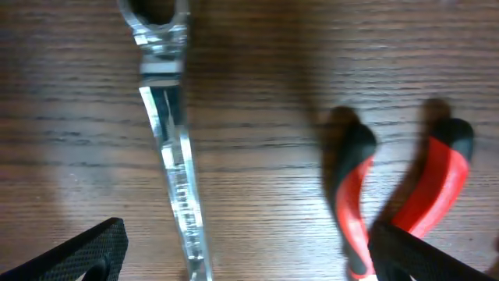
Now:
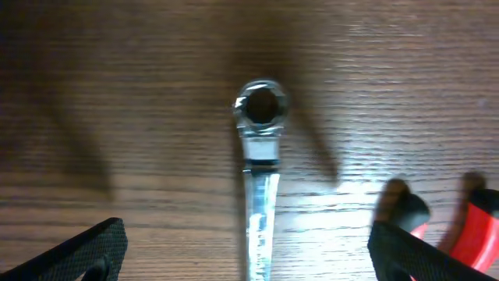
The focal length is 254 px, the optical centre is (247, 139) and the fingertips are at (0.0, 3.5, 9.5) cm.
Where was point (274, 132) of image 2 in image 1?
[174, 36]
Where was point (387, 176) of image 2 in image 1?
[331, 102]
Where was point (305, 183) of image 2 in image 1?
[235, 110]
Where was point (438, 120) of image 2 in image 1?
[390, 27]
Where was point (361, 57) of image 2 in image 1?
out of view
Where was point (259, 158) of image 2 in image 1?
[159, 70]
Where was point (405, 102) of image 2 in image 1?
[348, 2]
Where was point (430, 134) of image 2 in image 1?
[381, 47]
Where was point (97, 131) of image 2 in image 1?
out of view
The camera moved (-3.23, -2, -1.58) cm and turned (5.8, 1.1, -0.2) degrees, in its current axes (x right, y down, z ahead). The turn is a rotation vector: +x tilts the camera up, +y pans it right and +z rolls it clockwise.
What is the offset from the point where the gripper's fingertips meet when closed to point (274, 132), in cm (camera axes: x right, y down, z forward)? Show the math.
In image 1: (174, 36)
Lens distortion: small
Without the rotation = (174, 36) rotated by (-5.8, -1.1, 0.2) degrees = (172, 64)
Shift in x = 172 - 274 = -102 px
Pixels from centre = 172 - 247 = -75 px
Depth = (focal length · move right - pixels from centre · move ahead) / shift = (254 · (-3.23) - (-75) · (-1.58)) / (-102) = (-820.42 - 118.5) / (-102) = -938.92 / (-102) = 9.2 cm
Right of the camera = (x - centre x) · depth / focal length = (274 - 247) · 9.2 / 254 = 1.0 cm
Down from the camera = (y - centre y) · depth / focal length = (132 - 139) · 9.2 / 254 = -0.3 cm
Offset = (right, down, depth) - fingertips = (1.0, -0.3, 9.2) - (0.0, 3.5, 9.5) = (1.0, -3.8, -0.3) cm
Is that point where the fingertips would close? no
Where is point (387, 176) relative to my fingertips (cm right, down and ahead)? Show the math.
In image 1: (331, 102)
Lens distortion: small
Without the rotation = (331, 102) rotated by (-5.8, -1.1, 0.2) degrees = (325, 128)
Shift in x = 325 - 387 = -62 px
Pixels from centre = 325 - 247 = 78 px
Depth = (focal length · move right - pixels from centre · move ahead) / shift = (254 · (-3.23) - 78 · (-1.58)) / (-62) = (-820.42 - (-123.24)) / (-62) = -697.18 / (-62) = 11.2 cm
Right of the camera = (x - centre x) · depth / focal length = (387 - 247) · 11.2 / 254 = 6.2 cm
Down from the camera = (y - centre y) · depth / focal length = (176 - 139) · 11.2 / 254 = 1.6 cm
Offset = (right, down, depth) - fingertips = (6.2, 1.6, 11.2) - (0.0, 3.5, 9.5) = (6.2, -1.9, 1.7) cm
Is that point where the fingertips would close? no
